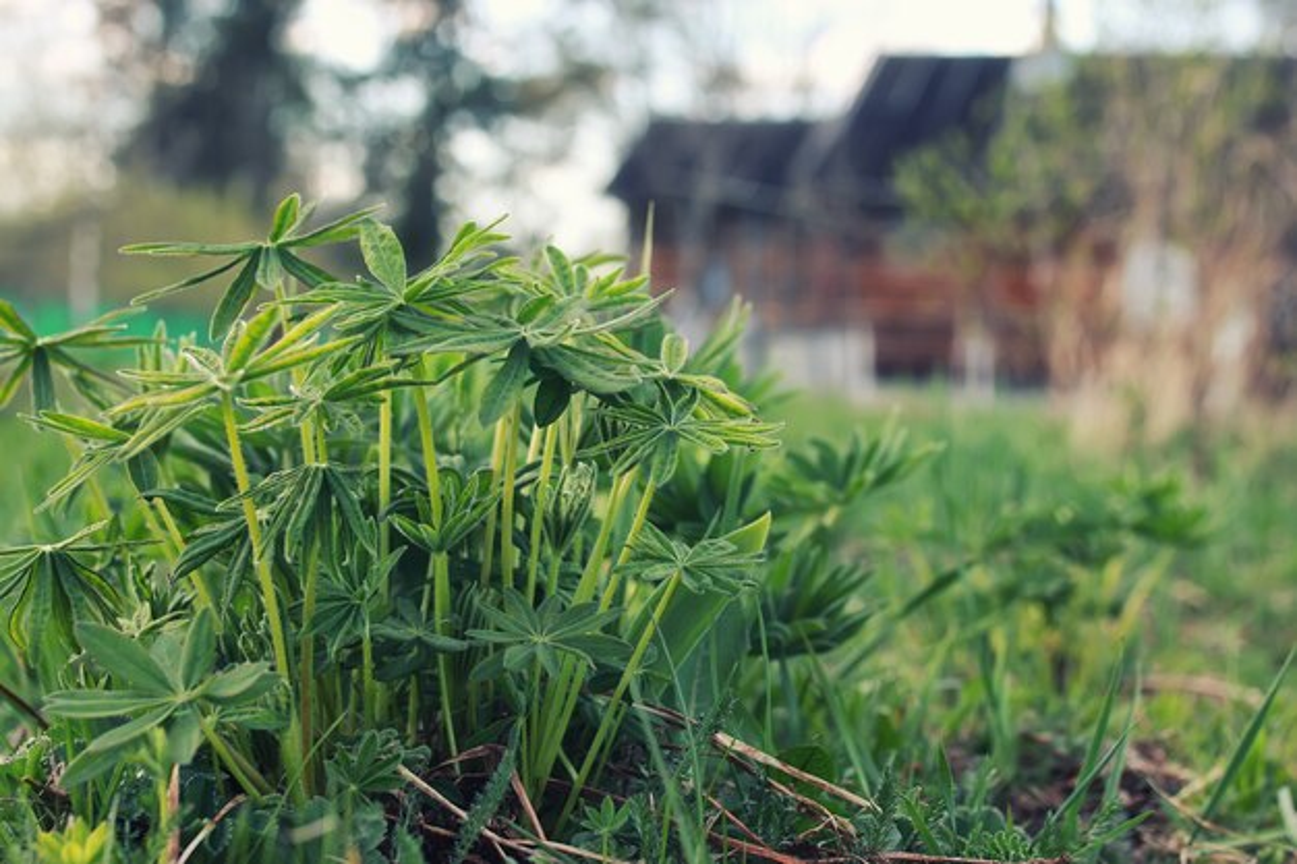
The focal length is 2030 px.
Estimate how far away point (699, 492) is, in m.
1.074
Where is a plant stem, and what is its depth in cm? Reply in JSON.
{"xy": [438, 577], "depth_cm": 91.4}
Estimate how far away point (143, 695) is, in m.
0.849
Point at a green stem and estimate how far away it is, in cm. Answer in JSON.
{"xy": [570, 668], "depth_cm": 93.4}
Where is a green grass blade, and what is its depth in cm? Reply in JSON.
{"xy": [1244, 746], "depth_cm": 98.3}
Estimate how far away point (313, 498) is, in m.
0.855
